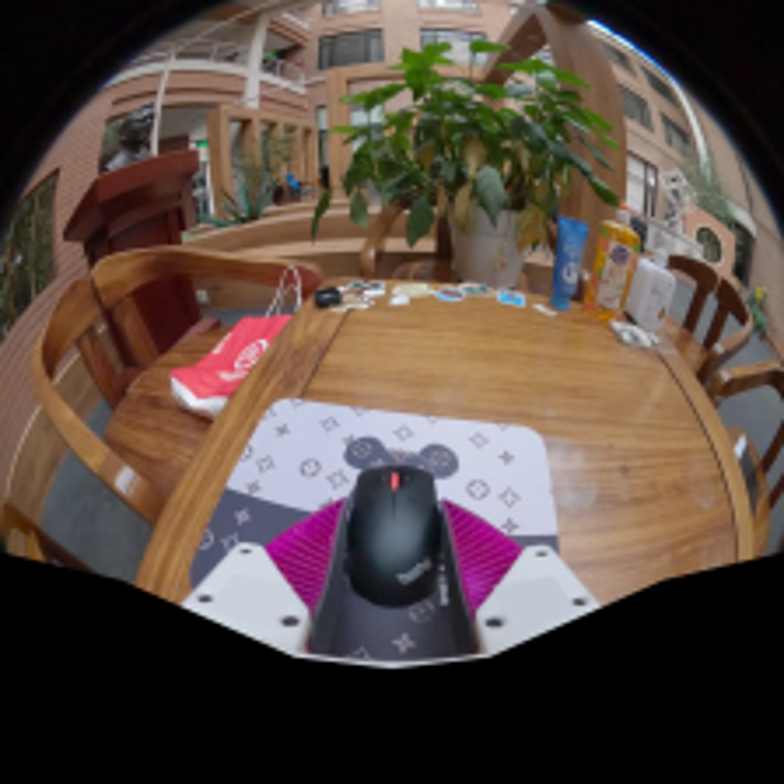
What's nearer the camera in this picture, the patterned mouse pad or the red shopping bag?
patterned mouse pad
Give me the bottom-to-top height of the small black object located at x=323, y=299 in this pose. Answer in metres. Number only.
0.018
